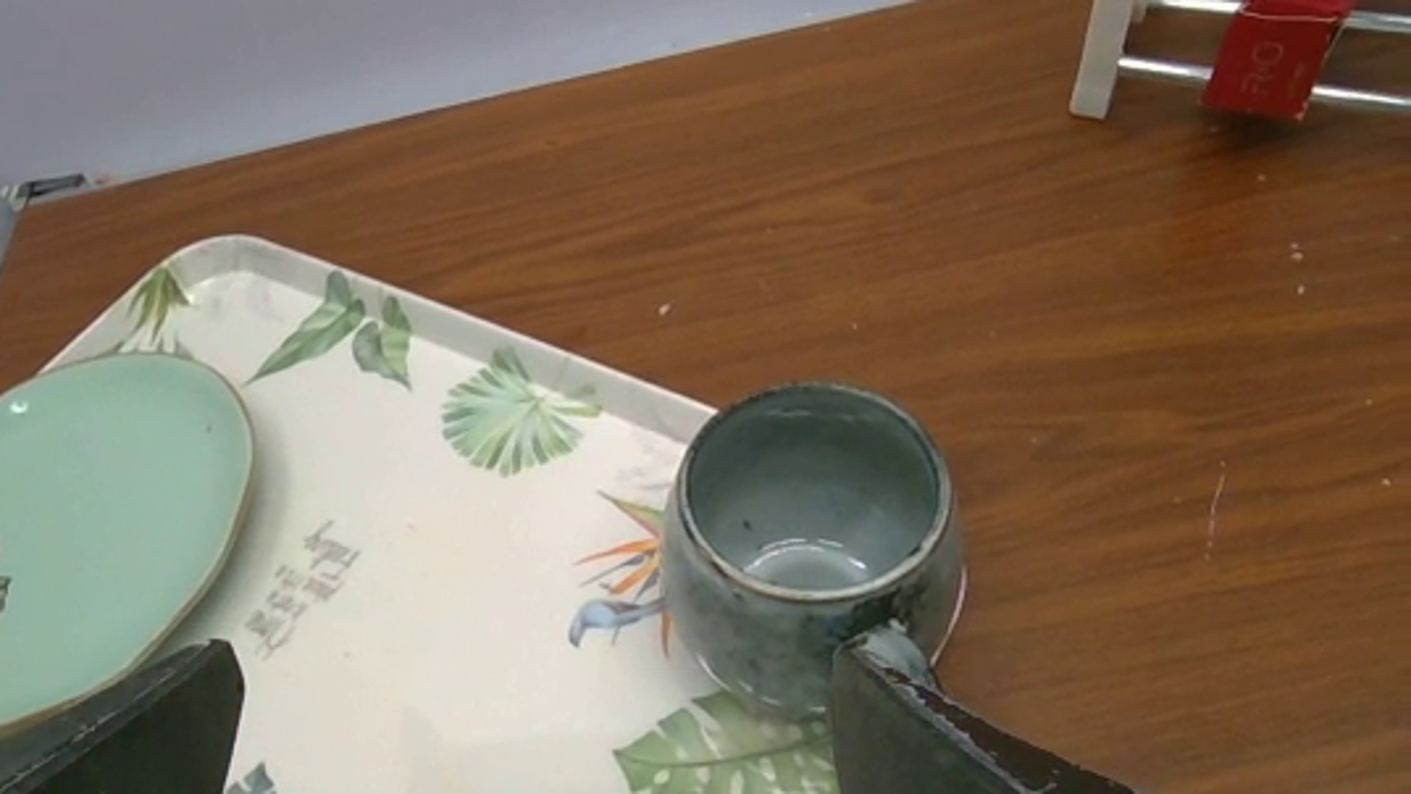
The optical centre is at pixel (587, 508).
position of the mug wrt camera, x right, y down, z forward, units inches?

(3.3, 0.4, 14.8)

